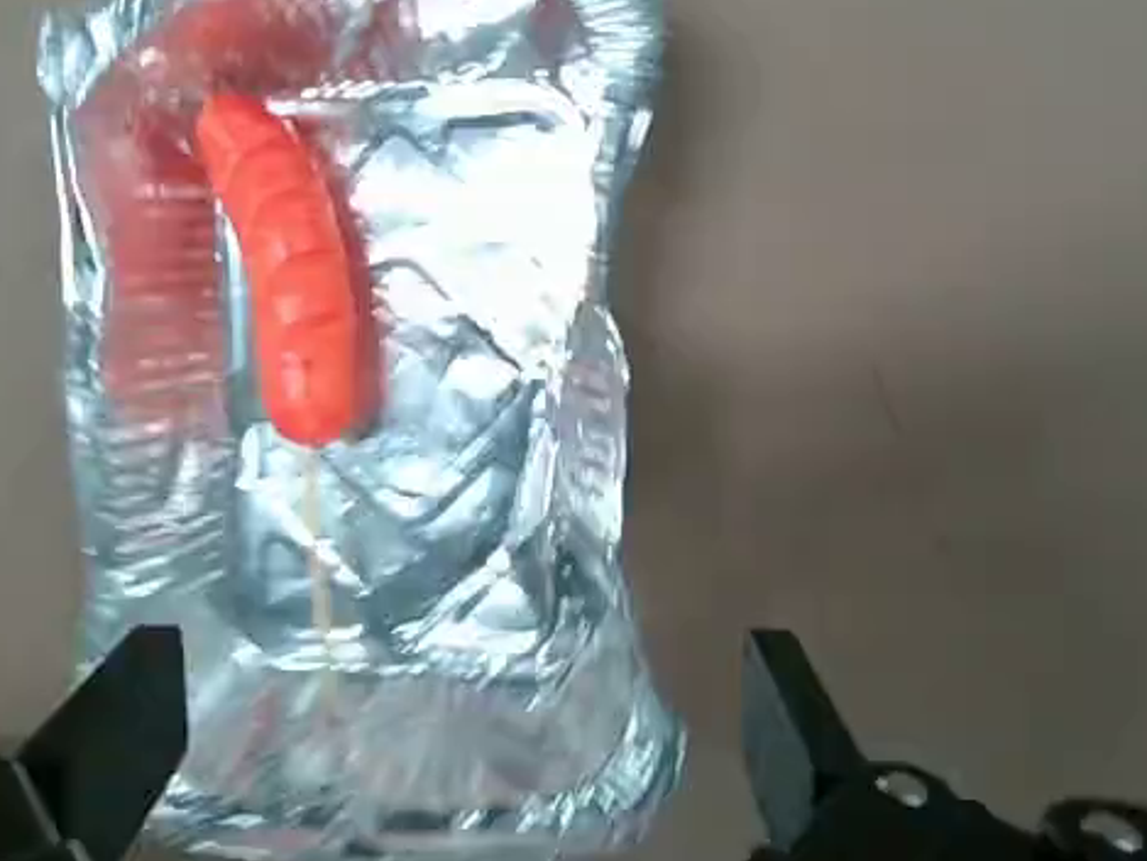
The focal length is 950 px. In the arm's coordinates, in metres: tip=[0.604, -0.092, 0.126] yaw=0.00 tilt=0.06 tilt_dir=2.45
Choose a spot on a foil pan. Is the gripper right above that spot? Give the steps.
Foil pan: at (470, 465)
Where the gripper would land: (514, 484)
Error right in the image ≈ -0.013 m
Error up in the image ≈ 0.004 m
Image right, in the arm's axes = (cos(yaw), sin(yaw)) = (cos(0.00), sin(0.00)) = (1.000, 0.000)
Image up, in the arm's axes = (-sin(yaw), cos(yaw)) = (0.000, 1.000)
Move = error right × image right + error up × image up = -0.013 × (1.000, 0.000) + 0.004 × (0.000, 1.000) = (-0.013, 0.004) m
Target = tip + move = (0.604, -0.092) + (-0.013, 0.004) = (0.591, -0.088) m
Length of the move = √((-0.013)² + 0.004²) = 0.014 m
Lined up (within 0.02 m)? 0.014 < 0.02, so yes
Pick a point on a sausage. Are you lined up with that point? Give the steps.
Sausage: at (299, 275)
Where the gripper would land: (514, 484)
Error right in the image ≈ -0.059 m
Error up in the image ≈ 0.057 m
Image right, in the arm's axes = (cos(yaw), sin(yaw)) = (cos(0.00), sin(0.00)) = (1.000, 0.000)
Image up, in the arm's axes = (-sin(yaw), cos(yaw)) = (0.000, 1.000)
Move = error right × image right + error up × image up = -0.059 × (1.000, 0.000) + 0.057 × (0.000, 1.000) = (-0.059, 0.057) m
Target = tip + move = (0.604, -0.092) + (-0.059, 0.057) = (0.545, -0.035) m
Length of the move = √((-0.059)² + 0.057²) = 0.082 m
Lined up (within 0.02 m)? 0.082 ≥ 0.02, so no
